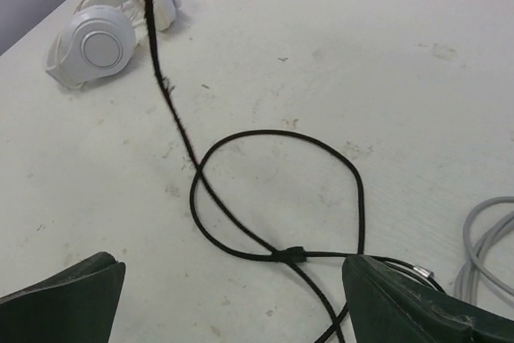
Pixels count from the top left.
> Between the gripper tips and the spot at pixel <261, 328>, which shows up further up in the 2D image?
the gripper tips
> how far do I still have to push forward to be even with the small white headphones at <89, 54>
36.7 centimeters
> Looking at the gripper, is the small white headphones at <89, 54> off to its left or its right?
left
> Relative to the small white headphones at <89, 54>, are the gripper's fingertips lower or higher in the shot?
lower
